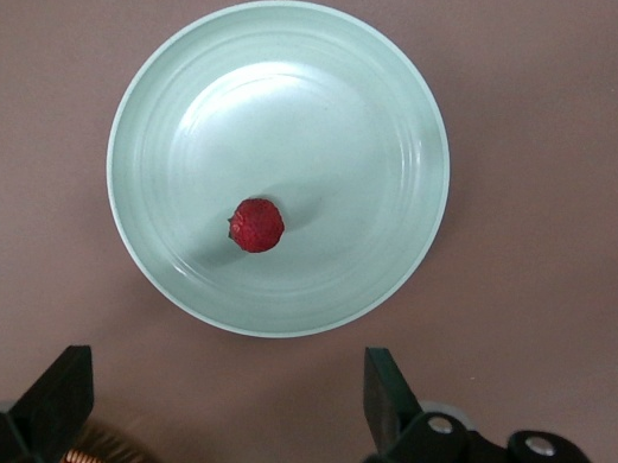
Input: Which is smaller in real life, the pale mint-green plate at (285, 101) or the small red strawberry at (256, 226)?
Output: The small red strawberry.
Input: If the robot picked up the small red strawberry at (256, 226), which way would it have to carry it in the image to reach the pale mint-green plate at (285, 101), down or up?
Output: Up.
